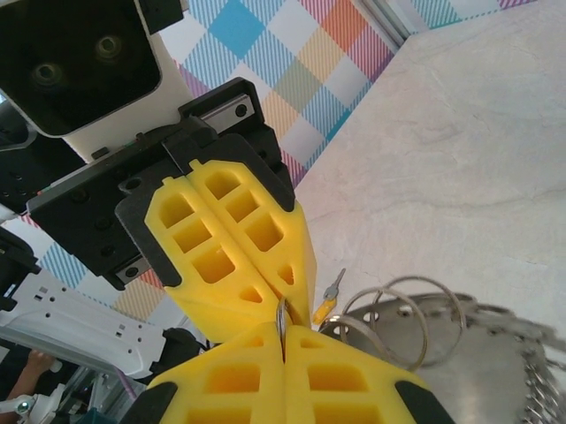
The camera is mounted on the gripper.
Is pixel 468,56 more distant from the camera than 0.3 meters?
Yep.

